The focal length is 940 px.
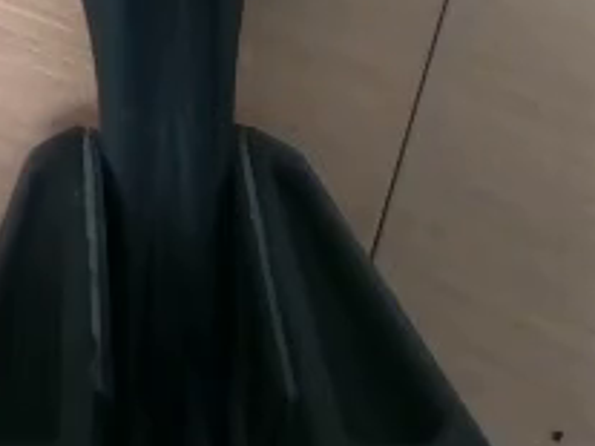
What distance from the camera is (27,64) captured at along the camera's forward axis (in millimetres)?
139

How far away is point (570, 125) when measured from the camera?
15.0 cm

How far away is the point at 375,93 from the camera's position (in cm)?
14.5

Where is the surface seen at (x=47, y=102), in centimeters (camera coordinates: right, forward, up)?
(-3.8, 13.9, 1.8)

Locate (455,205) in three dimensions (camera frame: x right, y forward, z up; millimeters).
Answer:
(22, 145, 3)

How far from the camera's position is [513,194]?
0.482ft

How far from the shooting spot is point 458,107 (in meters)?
0.147

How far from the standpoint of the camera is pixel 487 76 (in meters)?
0.149

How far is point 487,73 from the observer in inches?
5.87

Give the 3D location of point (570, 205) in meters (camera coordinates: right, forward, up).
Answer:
(0.038, 0.148, 0.003)

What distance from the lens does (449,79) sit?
0.148 m

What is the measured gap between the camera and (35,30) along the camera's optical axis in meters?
0.140

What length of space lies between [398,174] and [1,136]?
6.0 centimetres
